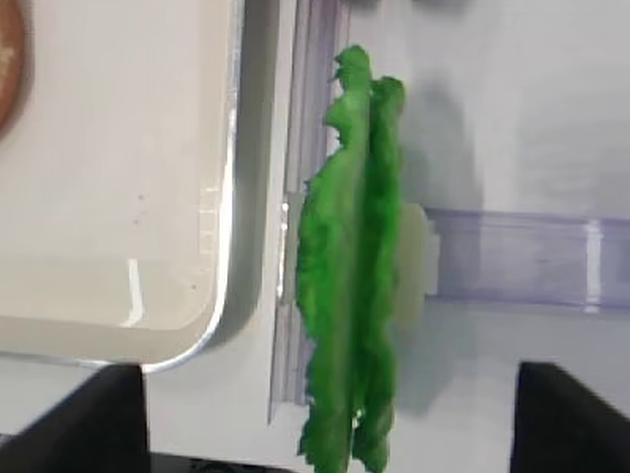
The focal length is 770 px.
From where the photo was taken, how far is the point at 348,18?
28.5 centimetres

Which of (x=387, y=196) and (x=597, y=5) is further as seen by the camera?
(x=597, y=5)

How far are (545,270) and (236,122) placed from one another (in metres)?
0.123

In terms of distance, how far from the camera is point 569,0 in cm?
27.2

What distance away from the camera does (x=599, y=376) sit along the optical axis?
0.903 feet

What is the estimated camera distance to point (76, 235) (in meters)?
0.305

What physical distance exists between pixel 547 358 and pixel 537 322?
0.014m

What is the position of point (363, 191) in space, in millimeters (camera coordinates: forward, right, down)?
(183, 12, -11)

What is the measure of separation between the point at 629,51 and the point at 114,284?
208 millimetres

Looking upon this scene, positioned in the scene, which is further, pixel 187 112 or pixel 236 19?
pixel 187 112

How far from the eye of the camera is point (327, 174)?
0.169 meters

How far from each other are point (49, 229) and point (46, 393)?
66mm

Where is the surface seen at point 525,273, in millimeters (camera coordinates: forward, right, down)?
(278, 76, 13)

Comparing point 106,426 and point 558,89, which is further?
point 558,89

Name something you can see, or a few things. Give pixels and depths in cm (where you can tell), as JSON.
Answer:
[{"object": "tray", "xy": [161, 328], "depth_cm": 30.0}, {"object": "clear holder", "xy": [603, 264]}, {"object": "lettuce", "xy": [357, 281], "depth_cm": 18.0}]

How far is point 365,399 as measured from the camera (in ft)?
0.616

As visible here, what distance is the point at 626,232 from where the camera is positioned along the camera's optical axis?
0.272m

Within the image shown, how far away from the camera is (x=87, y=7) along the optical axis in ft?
0.986
